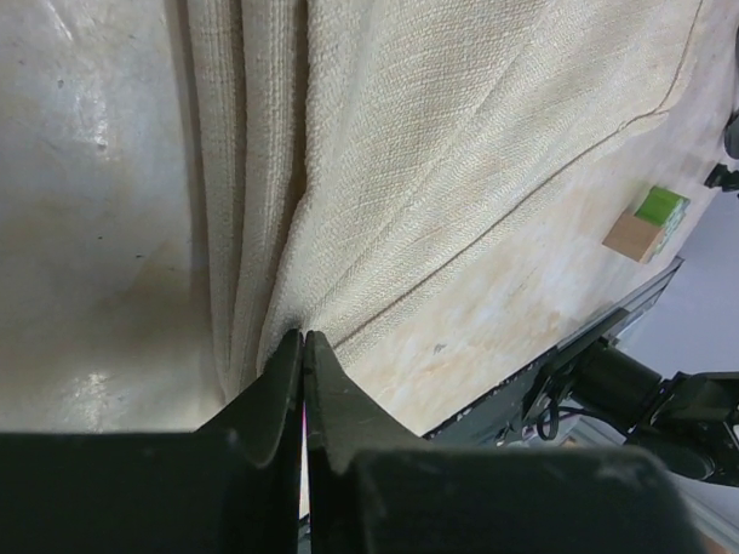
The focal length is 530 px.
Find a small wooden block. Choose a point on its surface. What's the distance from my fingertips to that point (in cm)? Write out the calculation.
Where the fingertips would meet: at (305, 344), depth ~ 14.9 cm
Small wooden block: at (634, 236), depth ~ 33.8 cm
Forward = object depth - fingertip depth = 33.8 - 14.9 = 18.9 cm
Right of the fingertips ~ 21.4 cm
Down from the fingertips ~ -4.5 cm
Distance = sqrt(forward**2 + right**2 + down**2) = sqrt(18.9**2 + 21.4**2 + (-4.5)**2) = 28.9 cm
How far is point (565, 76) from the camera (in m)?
0.180
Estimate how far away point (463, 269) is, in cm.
20.3
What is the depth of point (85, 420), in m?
0.116
